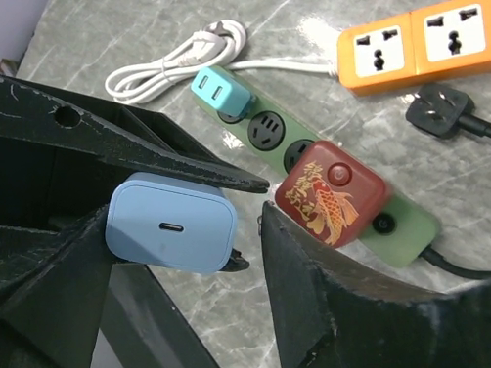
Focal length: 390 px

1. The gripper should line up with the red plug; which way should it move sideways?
Right
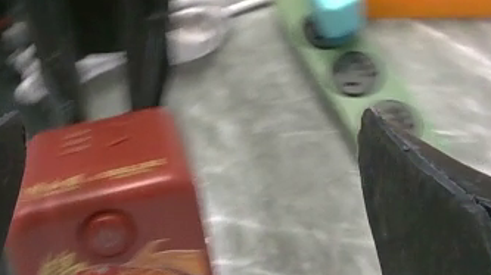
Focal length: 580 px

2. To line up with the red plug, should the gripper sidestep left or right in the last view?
Left
